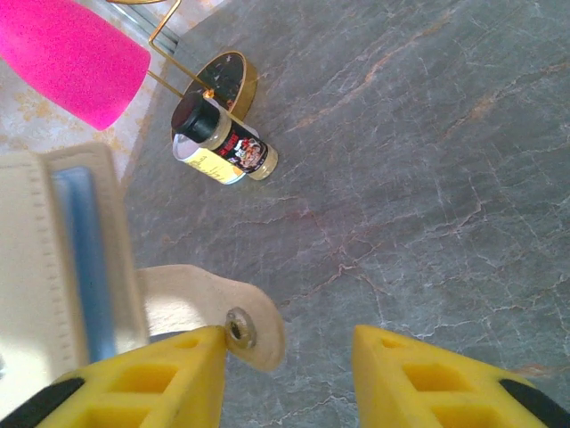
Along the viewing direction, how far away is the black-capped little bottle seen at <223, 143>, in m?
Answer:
0.317 m
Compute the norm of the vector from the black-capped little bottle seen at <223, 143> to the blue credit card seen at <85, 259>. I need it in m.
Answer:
0.237 m
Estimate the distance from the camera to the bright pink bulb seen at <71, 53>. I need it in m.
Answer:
0.254 m
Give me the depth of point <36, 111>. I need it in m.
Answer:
0.568 m
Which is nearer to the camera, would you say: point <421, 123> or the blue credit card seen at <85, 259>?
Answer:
the blue credit card seen at <85, 259>
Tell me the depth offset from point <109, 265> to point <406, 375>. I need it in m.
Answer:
-0.028 m
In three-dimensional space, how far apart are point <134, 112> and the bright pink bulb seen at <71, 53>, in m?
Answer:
0.474 m
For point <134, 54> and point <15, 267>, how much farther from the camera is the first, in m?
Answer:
0.201 m
